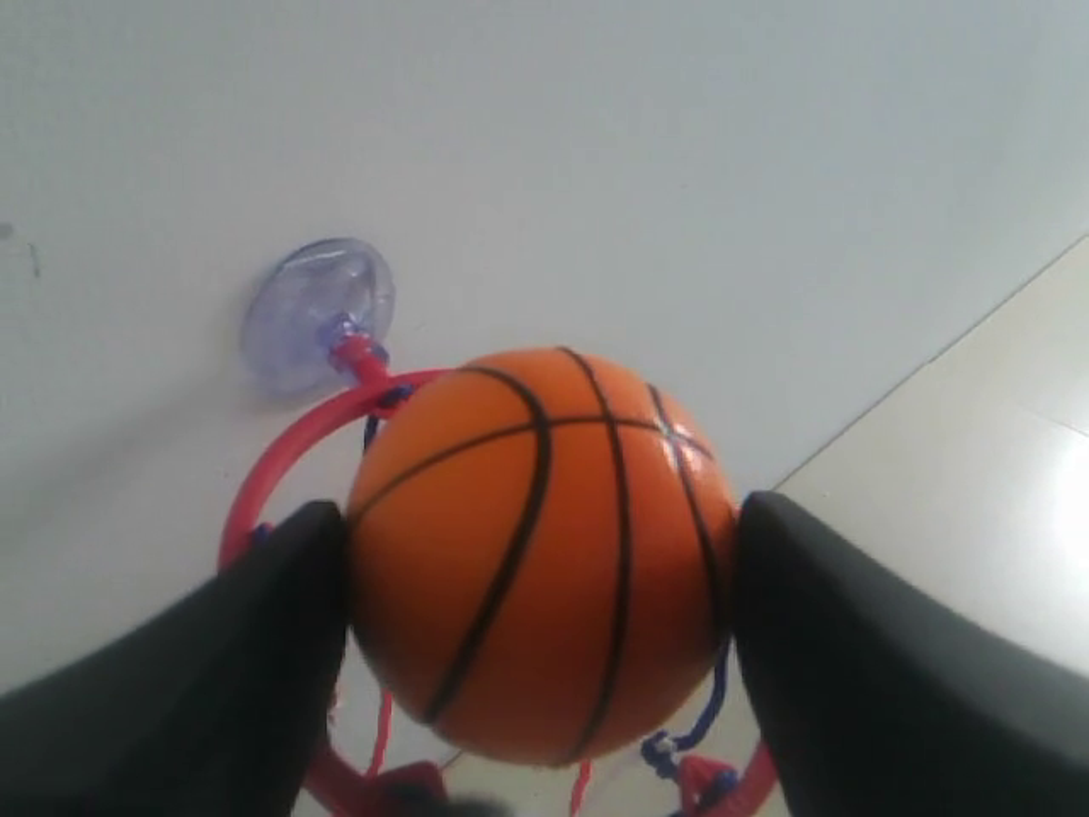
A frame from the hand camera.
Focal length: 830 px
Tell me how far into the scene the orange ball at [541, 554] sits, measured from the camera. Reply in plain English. From the viewpoint of this photo, the orange ball at [541, 554] is 0.101 m away.
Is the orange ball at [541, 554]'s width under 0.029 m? no
